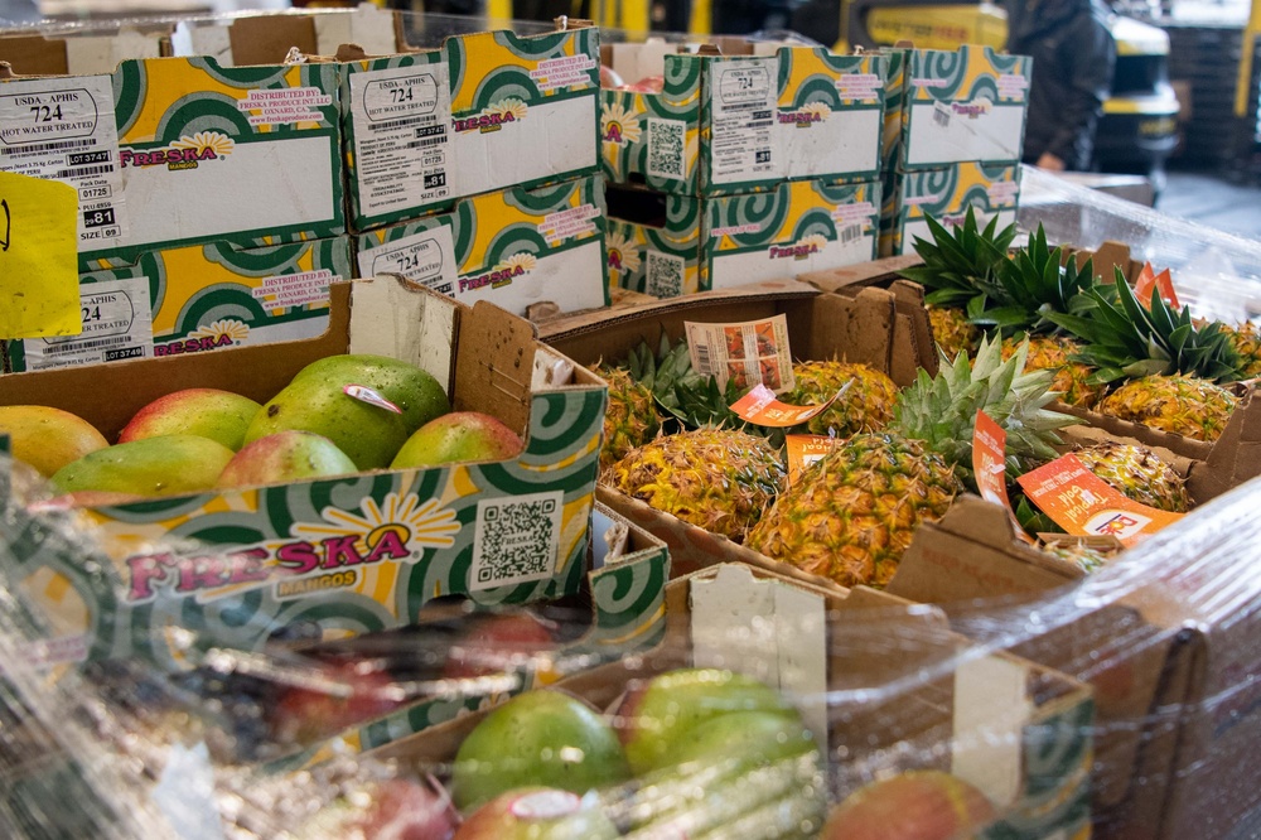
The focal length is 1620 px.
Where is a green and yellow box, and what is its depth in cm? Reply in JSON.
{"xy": [742, 119], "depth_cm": 165.7}
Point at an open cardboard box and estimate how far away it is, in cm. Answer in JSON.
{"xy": [863, 690], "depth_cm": 91.9}
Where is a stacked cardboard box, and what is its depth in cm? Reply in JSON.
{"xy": [739, 164], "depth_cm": 167.3}
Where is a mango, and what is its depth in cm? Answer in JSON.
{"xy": [148, 467], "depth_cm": 102.6}
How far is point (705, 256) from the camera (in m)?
1.69
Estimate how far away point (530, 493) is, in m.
1.02
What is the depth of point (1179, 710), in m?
0.96
